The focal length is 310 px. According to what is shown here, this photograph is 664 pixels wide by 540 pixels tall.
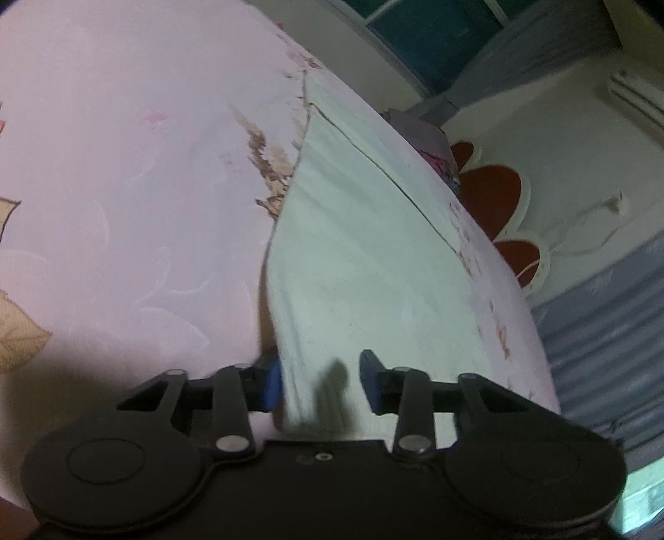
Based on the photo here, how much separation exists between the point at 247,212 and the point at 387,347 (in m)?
0.129

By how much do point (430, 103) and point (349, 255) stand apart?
6.951 ft

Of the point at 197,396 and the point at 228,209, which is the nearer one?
the point at 197,396

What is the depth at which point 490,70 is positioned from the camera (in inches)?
59.34

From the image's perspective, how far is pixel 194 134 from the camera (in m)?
0.162

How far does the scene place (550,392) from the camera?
0.775 meters

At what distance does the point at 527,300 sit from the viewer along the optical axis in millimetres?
1238

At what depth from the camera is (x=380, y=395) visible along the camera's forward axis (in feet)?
0.360

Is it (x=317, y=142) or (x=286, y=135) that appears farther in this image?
(x=317, y=142)

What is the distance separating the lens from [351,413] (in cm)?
15.5

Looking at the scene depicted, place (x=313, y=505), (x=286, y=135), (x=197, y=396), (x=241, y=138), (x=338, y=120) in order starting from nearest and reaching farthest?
(x=313, y=505) → (x=197, y=396) → (x=241, y=138) → (x=286, y=135) → (x=338, y=120)

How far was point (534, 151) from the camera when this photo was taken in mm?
1515

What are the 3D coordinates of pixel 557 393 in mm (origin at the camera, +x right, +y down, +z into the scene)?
(898, 426, 891)

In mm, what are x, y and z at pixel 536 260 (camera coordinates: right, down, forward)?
(1003, -108, 1223)

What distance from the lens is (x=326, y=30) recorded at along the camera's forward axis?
1459 mm

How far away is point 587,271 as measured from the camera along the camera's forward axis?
3.455 feet

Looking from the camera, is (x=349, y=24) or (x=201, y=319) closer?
(x=201, y=319)

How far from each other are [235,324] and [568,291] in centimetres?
140.1

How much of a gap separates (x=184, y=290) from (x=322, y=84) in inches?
18.06

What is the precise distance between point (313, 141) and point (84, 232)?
0.808 ft

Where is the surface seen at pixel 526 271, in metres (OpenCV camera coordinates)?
(0.953, -0.059, 1.245)

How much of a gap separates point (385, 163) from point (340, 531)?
47.0 centimetres

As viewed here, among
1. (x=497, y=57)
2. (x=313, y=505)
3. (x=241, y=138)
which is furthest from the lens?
(x=497, y=57)
